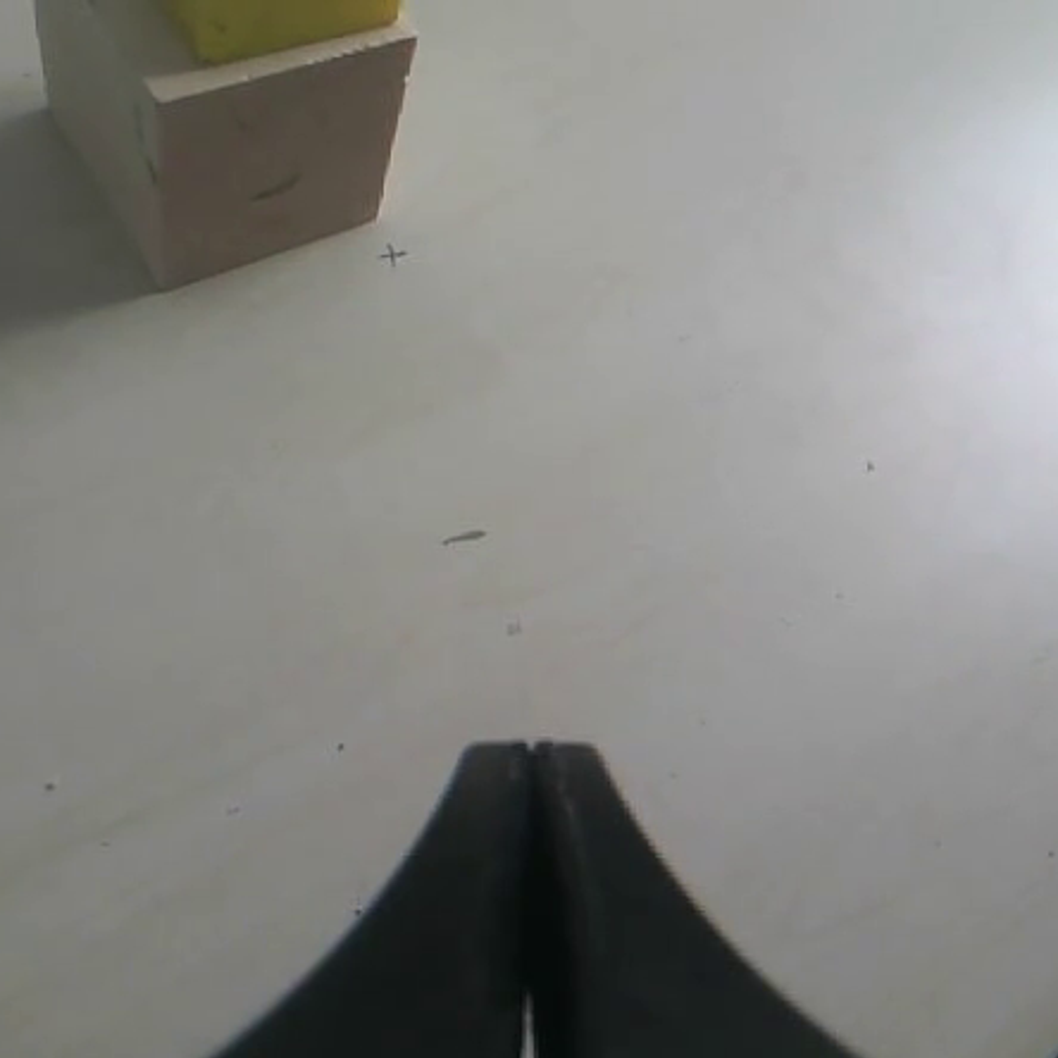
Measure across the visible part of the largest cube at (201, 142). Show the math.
True size ≈ 9.7 cm
Opposite edges: (75, 142), (391, 142)
Apparent size = 391 - 75 = 316 px
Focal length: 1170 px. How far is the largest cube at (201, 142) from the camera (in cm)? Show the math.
Distance = focal length × true size / apparent size = 1170 × 9.7 / 316 = 35.9 cm
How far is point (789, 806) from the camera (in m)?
0.341
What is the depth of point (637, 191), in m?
0.435
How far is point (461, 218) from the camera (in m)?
0.408
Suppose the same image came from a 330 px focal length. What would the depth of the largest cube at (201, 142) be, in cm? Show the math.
Distance = focal length × true size / apparent size = 330 × 9.7 / 316 = 10.1 cm
